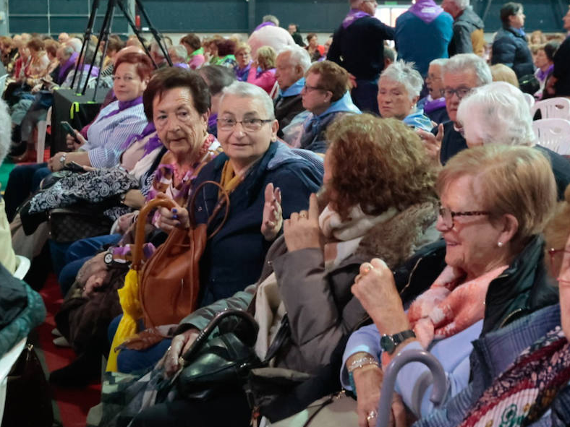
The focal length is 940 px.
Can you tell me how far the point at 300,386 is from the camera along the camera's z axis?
215cm

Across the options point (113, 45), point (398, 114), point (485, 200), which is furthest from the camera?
point (113, 45)

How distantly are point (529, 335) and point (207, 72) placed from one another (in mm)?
3583

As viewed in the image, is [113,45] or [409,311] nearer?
[409,311]

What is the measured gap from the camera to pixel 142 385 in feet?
8.25

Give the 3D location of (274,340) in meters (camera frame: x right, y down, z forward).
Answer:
(-0.03, 0.31, 2.31)

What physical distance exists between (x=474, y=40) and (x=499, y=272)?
8.97 meters

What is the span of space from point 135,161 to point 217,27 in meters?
13.9

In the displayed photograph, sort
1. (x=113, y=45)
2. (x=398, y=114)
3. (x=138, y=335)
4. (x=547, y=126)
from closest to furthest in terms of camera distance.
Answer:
(x=138, y=335) → (x=398, y=114) → (x=547, y=126) → (x=113, y=45)

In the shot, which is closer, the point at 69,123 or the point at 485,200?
the point at 485,200

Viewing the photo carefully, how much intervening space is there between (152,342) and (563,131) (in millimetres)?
3661

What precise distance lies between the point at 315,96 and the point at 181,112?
47.5 inches

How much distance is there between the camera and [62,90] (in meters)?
6.23

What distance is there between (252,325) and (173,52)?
8760 millimetres

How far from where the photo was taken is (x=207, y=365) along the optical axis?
7.62 ft

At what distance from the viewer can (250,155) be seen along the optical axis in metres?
3.12

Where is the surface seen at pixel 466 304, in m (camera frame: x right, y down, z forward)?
(0.38, 0.19, 1.97)

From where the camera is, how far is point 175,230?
306 centimetres

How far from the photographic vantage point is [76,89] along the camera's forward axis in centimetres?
671

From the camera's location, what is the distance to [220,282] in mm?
2949

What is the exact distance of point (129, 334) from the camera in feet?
9.92

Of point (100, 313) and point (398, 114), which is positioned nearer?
point (100, 313)

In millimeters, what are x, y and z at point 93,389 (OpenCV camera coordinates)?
(-719, 663, 3551)
